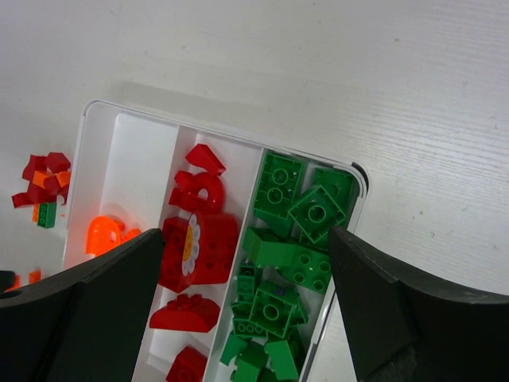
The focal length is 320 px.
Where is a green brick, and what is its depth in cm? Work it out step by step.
Pixel: (46, 208)
Endpoints: (45, 228), (48, 203)
Apparent span = √((48 - 45)² + (228 - 203)²) = 25 px
Real span ≈ 3.0 cm
Depth = focal length × real span / apparent span = 320 × 3.0 / 25 = 38.4 cm
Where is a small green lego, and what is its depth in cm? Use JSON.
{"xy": [235, 345], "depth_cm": 28.4}
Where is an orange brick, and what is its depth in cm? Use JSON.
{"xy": [60, 175], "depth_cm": 35.1}
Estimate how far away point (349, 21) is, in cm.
25.6
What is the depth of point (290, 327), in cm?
25.5
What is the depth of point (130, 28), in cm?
32.6
